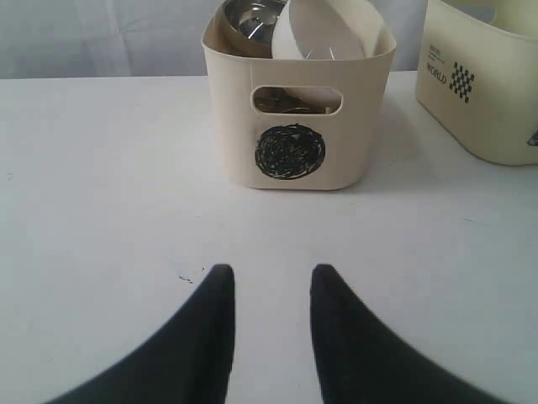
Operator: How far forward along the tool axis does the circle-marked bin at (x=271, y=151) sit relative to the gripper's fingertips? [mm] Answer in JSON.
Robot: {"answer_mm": 275}
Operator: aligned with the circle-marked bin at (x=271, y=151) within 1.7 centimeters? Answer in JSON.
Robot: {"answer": false}
